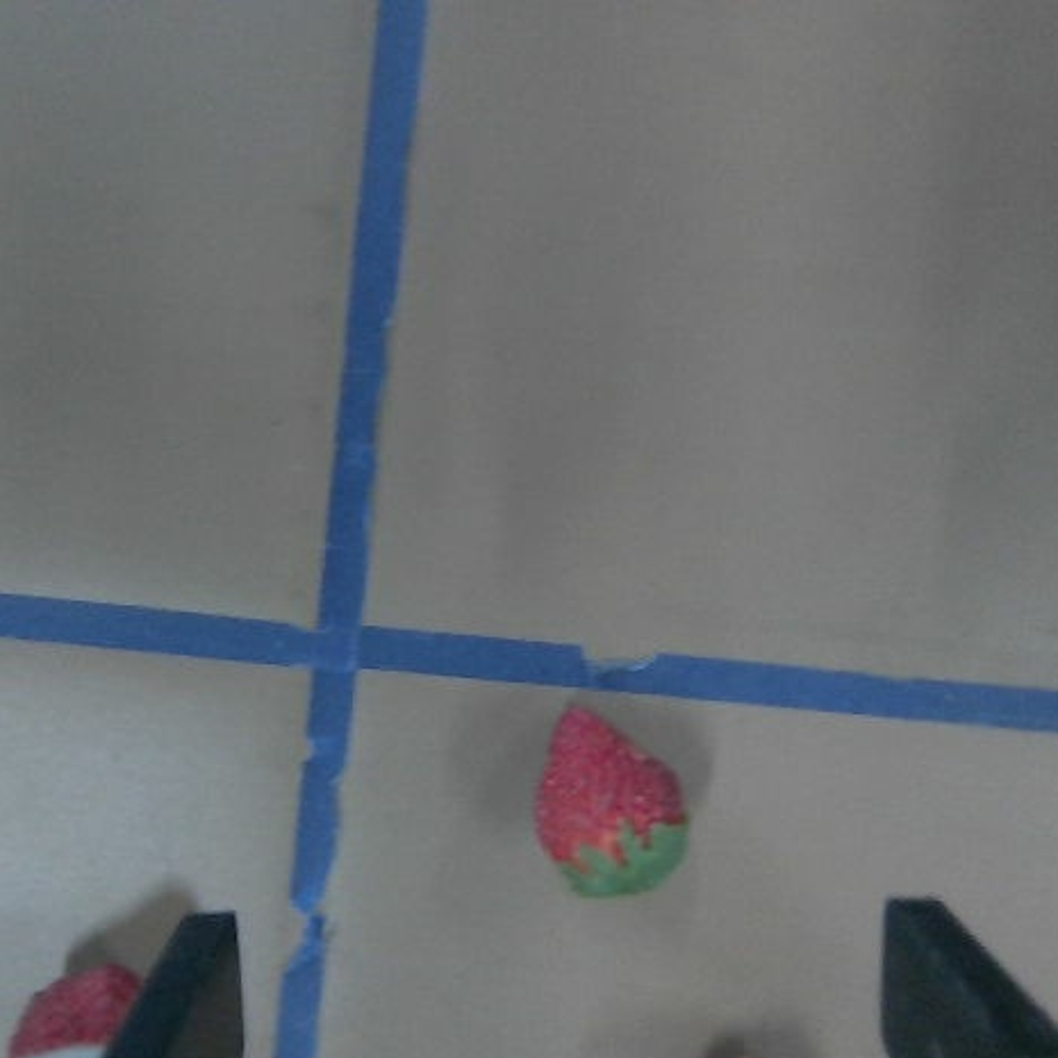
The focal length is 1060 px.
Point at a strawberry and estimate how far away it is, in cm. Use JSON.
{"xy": [610, 802], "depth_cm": 21.0}
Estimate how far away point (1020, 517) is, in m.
0.23
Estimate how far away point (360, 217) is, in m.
0.21
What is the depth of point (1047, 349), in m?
0.22
